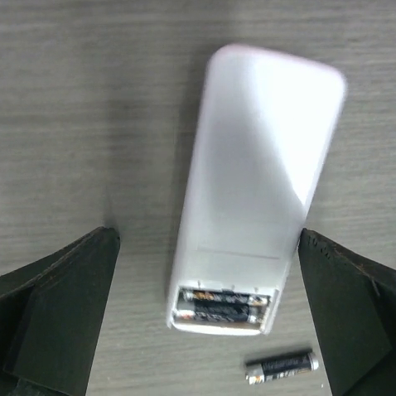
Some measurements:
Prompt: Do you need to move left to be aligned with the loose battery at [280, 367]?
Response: No

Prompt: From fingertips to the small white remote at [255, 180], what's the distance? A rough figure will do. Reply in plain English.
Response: The gap from the gripper tips to the small white remote at [255, 180] is around 4 centimeters.

